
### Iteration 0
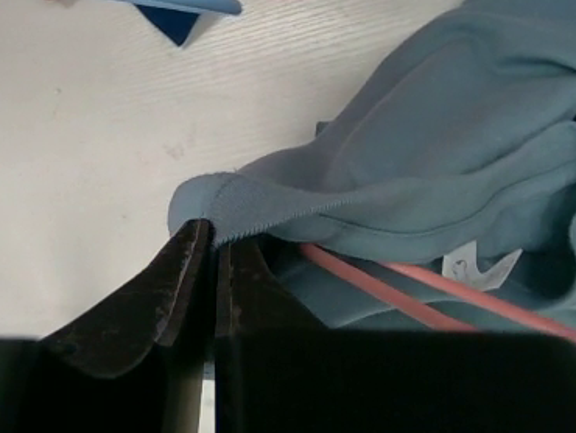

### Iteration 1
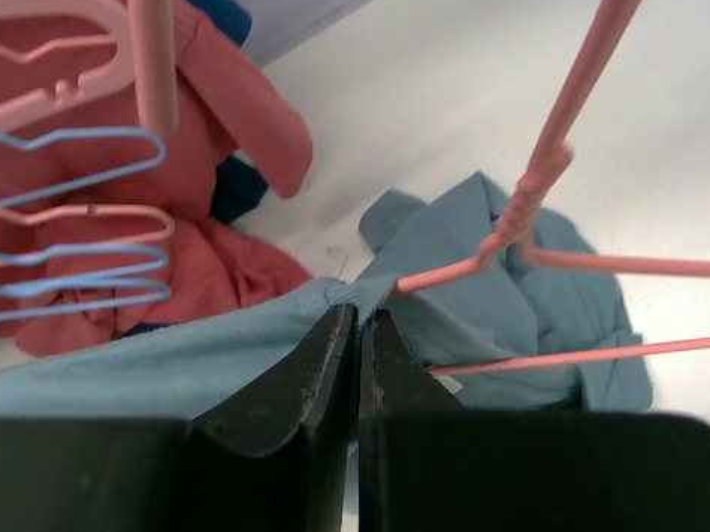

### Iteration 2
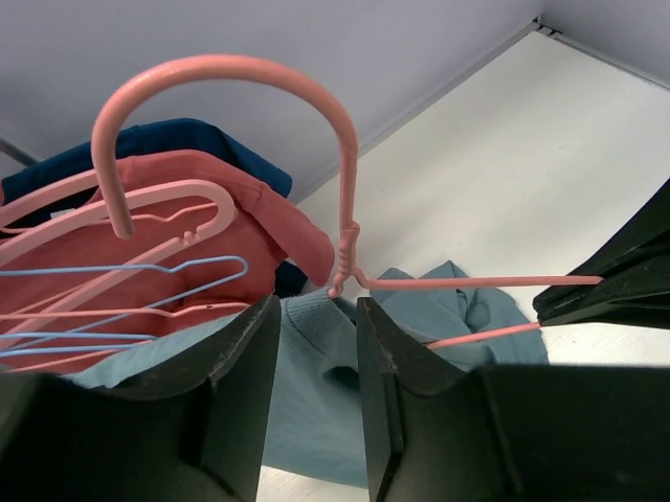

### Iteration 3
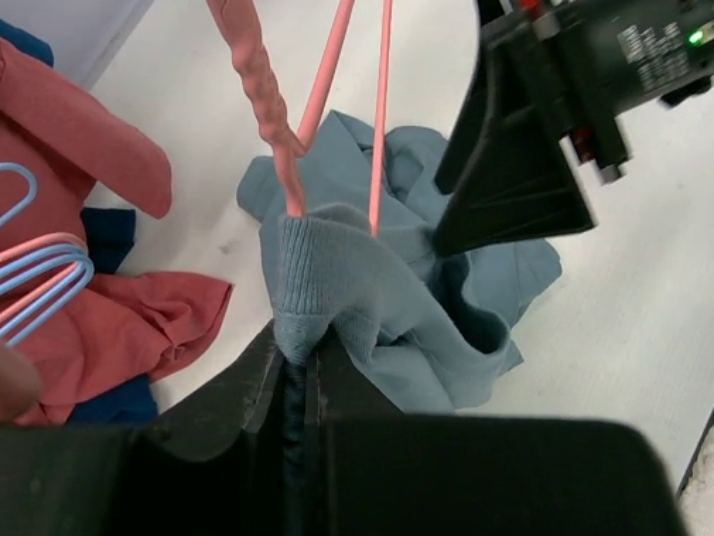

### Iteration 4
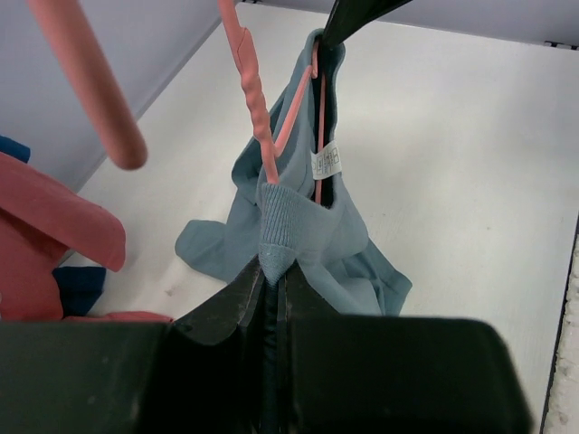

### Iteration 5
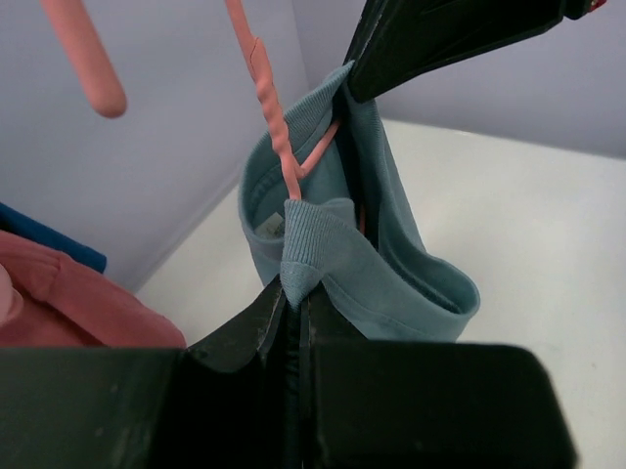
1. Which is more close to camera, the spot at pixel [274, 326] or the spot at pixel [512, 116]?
Comparing the spot at pixel [274, 326] and the spot at pixel [512, 116], the smaller distance from the camera belongs to the spot at pixel [274, 326].
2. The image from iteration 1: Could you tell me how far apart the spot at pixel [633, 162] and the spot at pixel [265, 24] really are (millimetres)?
The spot at pixel [633, 162] and the spot at pixel [265, 24] are 448 mm apart.
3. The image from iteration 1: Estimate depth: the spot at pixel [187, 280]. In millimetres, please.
The image puts the spot at pixel [187, 280] at a depth of 579 mm.
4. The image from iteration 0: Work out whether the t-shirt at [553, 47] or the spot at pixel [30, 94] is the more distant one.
Of the t-shirt at [553, 47] and the spot at pixel [30, 94], the more distant from the viewpoint is the spot at pixel [30, 94].
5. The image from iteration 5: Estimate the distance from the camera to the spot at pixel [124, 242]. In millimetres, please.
The spot at pixel [124, 242] has a depth from the camera of 608 mm.
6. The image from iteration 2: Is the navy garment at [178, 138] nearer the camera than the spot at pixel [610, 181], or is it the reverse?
When the navy garment at [178, 138] and the spot at pixel [610, 181] are compared by distance to the camera, the closer is the navy garment at [178, 138].
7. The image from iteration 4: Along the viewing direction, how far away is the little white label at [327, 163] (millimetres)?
The distance between the camera and the little white label at [327, 163] comes out to 224 mm.
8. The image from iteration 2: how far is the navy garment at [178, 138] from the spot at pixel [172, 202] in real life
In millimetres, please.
The actual distance between the spot at pixel [172, 202] and the navy garment at [178, 138] is close to 67 mm.
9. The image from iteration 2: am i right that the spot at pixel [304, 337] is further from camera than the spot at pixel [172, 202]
No
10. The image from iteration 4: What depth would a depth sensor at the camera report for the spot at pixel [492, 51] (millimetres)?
The spot at pixel [492, 51] has a depth from the camera of 594 mm.
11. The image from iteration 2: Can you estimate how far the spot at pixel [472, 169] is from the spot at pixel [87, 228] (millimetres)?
The spot at pixel [87, 228] and the spot at pixel [472, 169] are 578 mm apart.
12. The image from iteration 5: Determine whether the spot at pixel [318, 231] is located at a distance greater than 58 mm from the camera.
Yes
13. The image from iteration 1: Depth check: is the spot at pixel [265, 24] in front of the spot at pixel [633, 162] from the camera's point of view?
No
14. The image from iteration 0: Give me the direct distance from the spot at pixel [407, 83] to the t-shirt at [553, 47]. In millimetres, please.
A straight line from the spot at pixel [407, 83] to the t-shirt at [553, 47] would be 66 mm long.
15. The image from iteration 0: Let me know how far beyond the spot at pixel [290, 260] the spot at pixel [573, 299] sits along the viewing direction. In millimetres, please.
From the viewpoint, the spot at pixel [573, 299] is farther than the spot at pixel [290, 260] by approximately 113 mm.
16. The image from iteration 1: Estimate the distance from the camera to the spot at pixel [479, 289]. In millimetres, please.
The distance between the camera and the spot at pixel [479, 289] comes out to 518 mm.
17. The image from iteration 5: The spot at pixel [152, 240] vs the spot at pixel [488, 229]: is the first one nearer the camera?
No
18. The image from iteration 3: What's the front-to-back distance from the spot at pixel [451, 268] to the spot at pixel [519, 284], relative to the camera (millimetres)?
Measured from the camera, the spot at pixel [519, 284] sits behind the spot at pixel [451, 268] by 176 mm.
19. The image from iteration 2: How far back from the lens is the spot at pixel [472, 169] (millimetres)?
Along the camera's viewing axis, the spot at pixel [472, 169] is 696 mm out.
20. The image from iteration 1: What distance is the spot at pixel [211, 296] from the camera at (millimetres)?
The estimated depth of the spot at pixel [211, 296] from the camera is 573 mm.
